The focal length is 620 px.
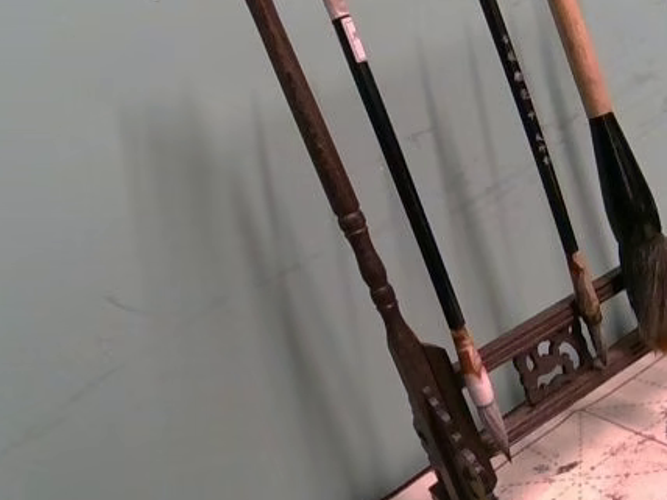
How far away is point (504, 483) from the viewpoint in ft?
1.04

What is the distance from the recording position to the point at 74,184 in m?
0.35

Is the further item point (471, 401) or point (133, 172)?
point (133, 172)

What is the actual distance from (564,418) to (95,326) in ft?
0.90

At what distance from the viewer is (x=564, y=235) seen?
1.063 ft

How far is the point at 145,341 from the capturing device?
1.227 ft

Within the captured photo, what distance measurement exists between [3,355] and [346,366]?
0.21 m

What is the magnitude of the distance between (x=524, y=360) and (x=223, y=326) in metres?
0.18

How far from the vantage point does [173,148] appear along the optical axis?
36.4cm

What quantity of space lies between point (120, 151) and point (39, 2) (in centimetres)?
8.8

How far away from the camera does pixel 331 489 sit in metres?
0.42

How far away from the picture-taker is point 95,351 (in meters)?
0.37

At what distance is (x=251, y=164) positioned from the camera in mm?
378

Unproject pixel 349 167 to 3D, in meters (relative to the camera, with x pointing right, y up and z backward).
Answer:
(0.011, 0.053, -0.397)

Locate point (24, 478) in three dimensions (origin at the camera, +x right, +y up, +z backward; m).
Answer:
(-0.182, -0.135, -0.364)

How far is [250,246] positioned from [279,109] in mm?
86

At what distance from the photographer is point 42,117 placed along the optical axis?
34.1cm

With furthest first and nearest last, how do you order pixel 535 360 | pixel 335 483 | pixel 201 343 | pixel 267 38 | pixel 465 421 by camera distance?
1. pixel 335 483
2. pixel 201 343
3. pixel 535 360
4. pixel 465 421
5. pixel 267 38

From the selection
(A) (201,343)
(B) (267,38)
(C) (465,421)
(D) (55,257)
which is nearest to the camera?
(B) (267,38)

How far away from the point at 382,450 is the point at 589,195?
24.0 cm

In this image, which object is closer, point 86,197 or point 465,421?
point 465,421

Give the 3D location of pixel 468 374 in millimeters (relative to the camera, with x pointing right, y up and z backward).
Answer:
(64, -59, -290)

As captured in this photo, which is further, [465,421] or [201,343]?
[201,343]
